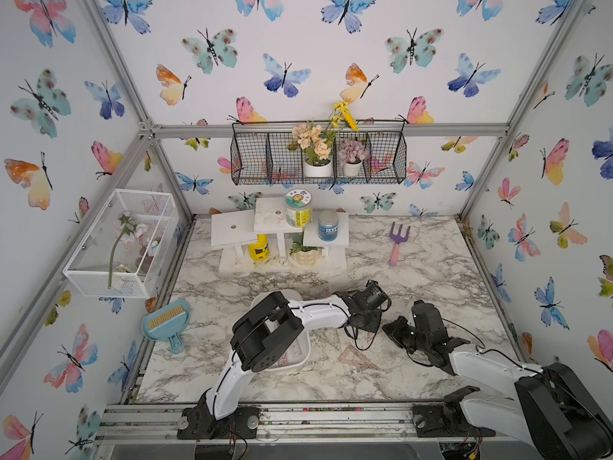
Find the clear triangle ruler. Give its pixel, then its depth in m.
(331, 335), 0.908 m
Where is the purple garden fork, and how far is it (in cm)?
(398, 238), 116.4 cm
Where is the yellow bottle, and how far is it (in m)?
(259, 251), 1.014 m
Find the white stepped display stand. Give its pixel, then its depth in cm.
(259, 237), 97.9 cm
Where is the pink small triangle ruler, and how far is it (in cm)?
(366, 362), 85.6 cm
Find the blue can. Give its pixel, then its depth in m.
(328, 220), 0.898 m
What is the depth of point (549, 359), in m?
0.816
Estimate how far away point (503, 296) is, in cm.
103.5
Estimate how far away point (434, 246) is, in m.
1.139
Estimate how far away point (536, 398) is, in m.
0.432
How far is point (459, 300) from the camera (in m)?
0.986
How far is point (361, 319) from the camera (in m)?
0.724
